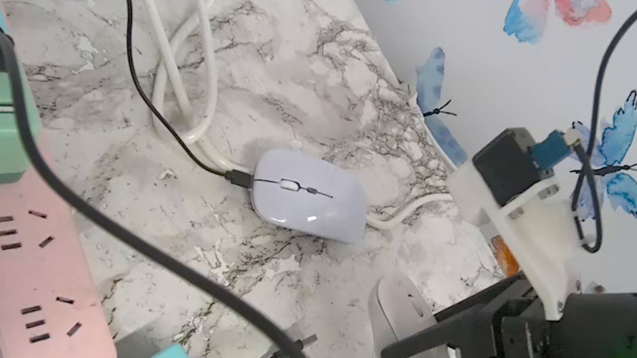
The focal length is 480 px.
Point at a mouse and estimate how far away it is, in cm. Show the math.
Location: (308, 195)
Opposite edges: (300, 231), (321, 159)
Span in pixels = sqrt((321 - 300)^2 + (231 - 159)^2) = 75 px
Real span: about 5.8 cm
Distance from the camera = focal length * real span / span in pixels = 480 * 5.8 / 75 = 37.1 cm
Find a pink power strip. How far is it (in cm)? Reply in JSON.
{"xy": [45, 323], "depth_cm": 22.0}
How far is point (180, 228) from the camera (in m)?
0.32
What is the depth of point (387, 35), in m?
0.65
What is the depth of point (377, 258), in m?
0.44
